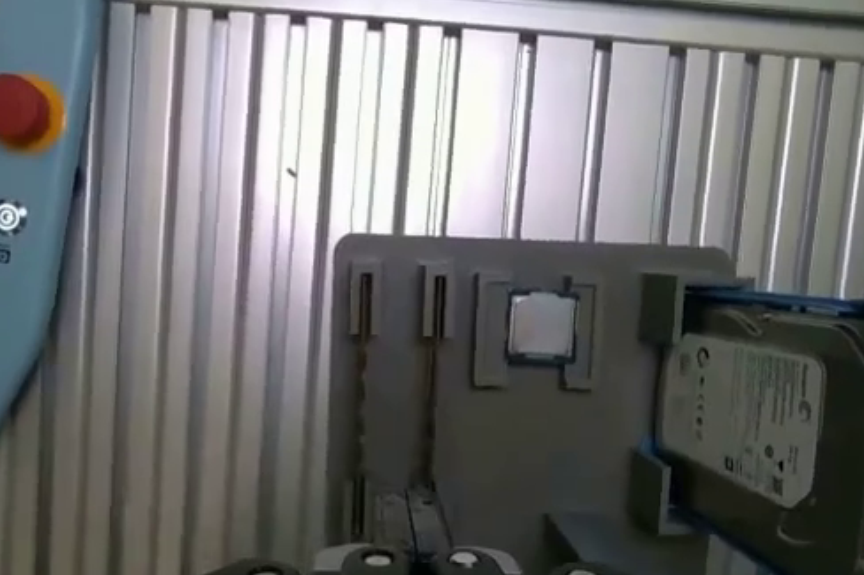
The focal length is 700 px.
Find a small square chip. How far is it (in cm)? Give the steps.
Location: (544, 328)
Edges: (539, 361), (545, 292)
Size in the image = √((545 - 539)² + (361 - 292)²) = 69 px
Physical size ≈ 3.5 cm
Depth = focal length × physical size / size in the image = 700 × 3.5 / 69 = 35.5 cm
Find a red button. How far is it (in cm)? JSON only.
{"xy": [13, 110], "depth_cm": 30.8}
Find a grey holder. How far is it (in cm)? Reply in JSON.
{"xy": [493, 450], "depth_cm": 36.8}
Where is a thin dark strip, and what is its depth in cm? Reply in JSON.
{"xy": [431, 404], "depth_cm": 36.1}
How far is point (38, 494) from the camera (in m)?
0.376
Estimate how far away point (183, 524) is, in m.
0.377
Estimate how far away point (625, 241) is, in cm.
36.7
